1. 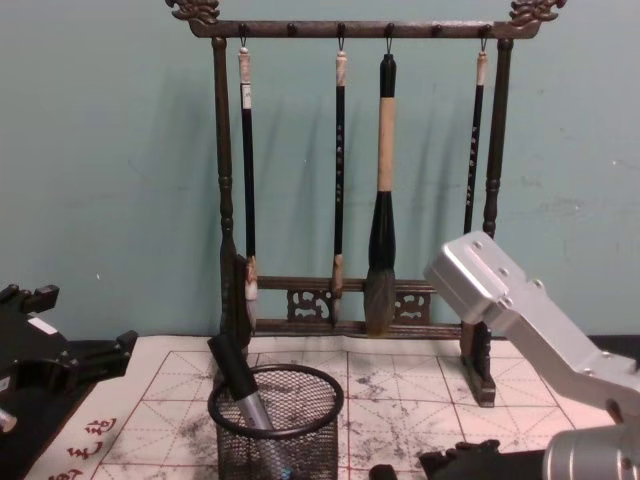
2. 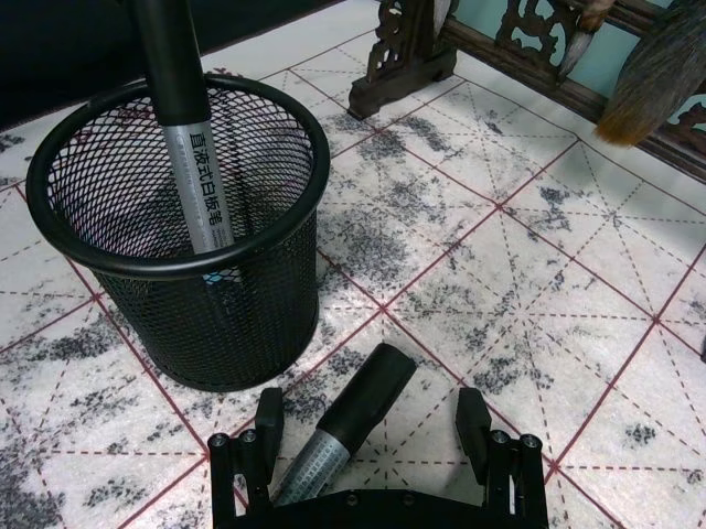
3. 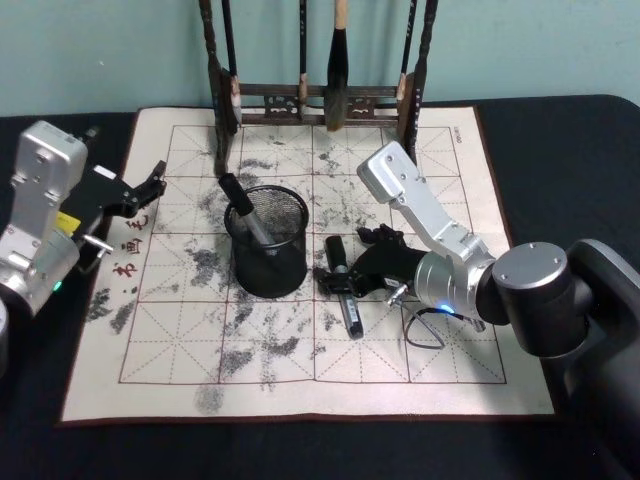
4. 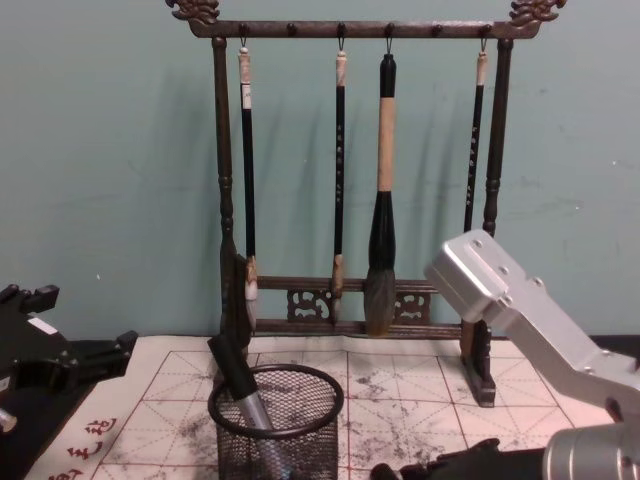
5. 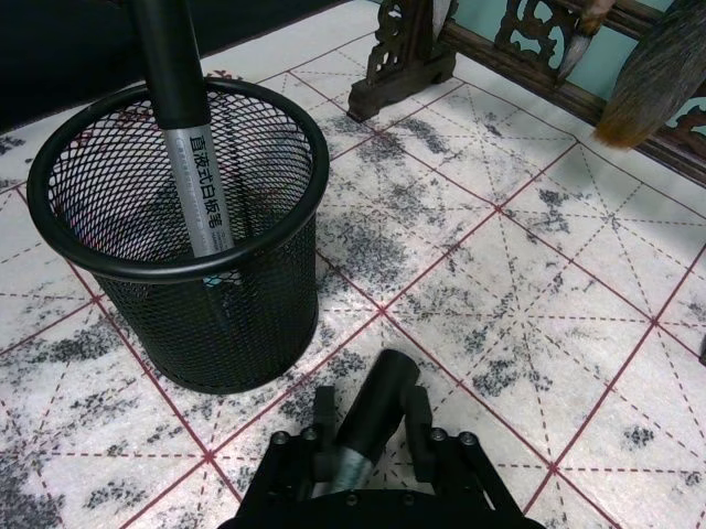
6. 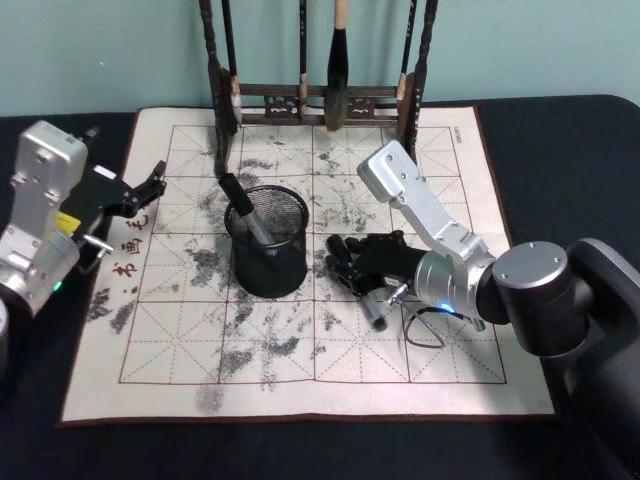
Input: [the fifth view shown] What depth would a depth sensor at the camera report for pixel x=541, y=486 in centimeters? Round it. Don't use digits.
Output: seventeen centimetres
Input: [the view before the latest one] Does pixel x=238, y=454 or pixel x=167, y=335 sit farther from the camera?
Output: pixel x=238, y=454
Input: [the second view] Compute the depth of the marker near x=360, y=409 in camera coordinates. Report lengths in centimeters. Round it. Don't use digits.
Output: seventeen centimetres
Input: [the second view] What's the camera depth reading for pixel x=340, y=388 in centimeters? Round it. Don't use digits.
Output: nineteen centimetres
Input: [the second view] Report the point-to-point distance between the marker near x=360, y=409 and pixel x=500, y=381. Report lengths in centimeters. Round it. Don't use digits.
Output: seven centimetres
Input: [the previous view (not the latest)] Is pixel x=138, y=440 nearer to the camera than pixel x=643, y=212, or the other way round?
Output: pixel x=138, y=440
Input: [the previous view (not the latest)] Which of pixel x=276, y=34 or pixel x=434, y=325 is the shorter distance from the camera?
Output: pixel x=434, y=325
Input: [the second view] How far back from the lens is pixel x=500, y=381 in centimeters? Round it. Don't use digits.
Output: nineteen centimetres
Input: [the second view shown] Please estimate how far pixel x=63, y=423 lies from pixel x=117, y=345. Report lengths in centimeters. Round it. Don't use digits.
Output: four centimetres
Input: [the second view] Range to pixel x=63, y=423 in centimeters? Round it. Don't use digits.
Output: seventeen centimetres
